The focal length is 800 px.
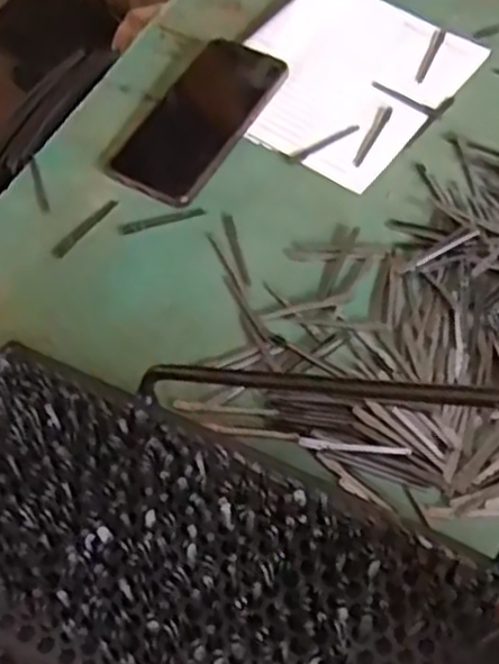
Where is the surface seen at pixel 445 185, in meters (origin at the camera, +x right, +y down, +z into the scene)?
(0.150, -0.111, 0.607)

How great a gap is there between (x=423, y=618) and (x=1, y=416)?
23.9cm

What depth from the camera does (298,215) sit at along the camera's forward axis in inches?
23.72

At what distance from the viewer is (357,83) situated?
66.6 centimetres

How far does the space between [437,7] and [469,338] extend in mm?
358

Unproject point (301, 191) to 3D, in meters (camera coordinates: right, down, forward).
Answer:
(0.040, -0.107, 0.615)

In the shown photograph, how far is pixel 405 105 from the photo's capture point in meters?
0.658

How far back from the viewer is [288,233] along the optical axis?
59.6 centimetres

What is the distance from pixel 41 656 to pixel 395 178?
420 mm

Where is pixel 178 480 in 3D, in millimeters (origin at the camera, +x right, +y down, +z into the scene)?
(-36, 75, 403)

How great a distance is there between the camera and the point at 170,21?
0.742 meters

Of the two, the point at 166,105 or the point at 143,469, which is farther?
the point at 166,105

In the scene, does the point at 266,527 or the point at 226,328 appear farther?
the point at 226,328

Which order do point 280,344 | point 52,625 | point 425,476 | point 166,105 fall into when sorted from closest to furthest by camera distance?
point 52,625
point 425,476
point 280,344
point 166,105

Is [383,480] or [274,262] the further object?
[274,262]

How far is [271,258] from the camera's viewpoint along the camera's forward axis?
584mm

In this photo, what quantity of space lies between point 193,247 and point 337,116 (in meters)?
0.170

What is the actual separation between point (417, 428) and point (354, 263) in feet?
0.460

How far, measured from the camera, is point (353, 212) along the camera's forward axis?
60.0 centimetres

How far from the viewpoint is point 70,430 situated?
42.5 centimetres

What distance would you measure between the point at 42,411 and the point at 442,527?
0.238m

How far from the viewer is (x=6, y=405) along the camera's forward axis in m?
0.435

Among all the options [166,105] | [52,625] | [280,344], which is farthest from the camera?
[166,105]
